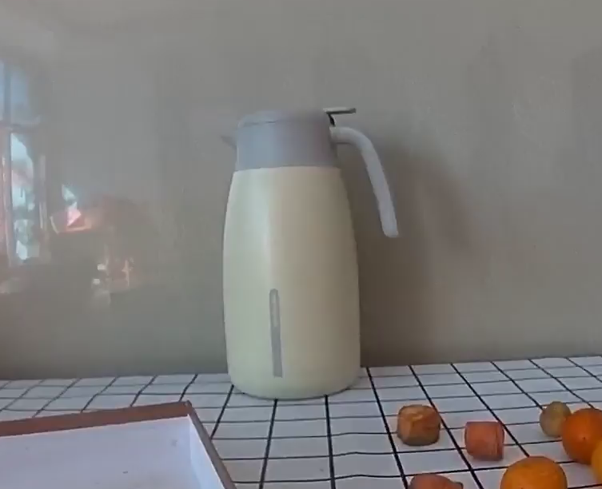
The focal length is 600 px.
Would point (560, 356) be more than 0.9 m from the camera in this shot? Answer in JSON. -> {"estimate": false}
